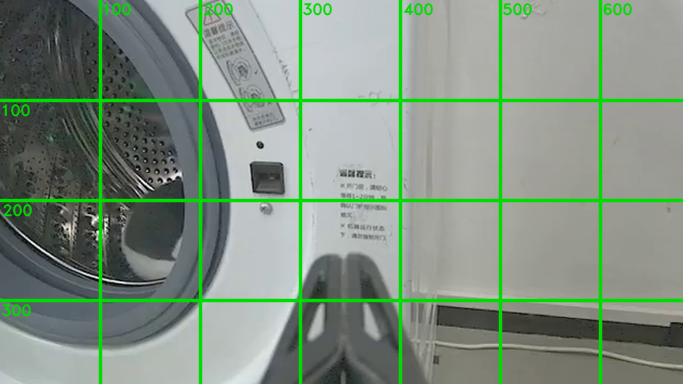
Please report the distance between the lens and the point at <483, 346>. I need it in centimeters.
90.1
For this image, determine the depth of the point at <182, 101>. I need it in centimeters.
34.6
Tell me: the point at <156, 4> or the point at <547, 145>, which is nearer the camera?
point at <156, 4>
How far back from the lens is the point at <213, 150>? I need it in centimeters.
35.7
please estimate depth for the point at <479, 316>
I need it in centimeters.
93.1
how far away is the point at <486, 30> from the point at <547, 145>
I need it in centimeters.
19.1
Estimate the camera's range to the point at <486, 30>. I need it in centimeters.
77.3
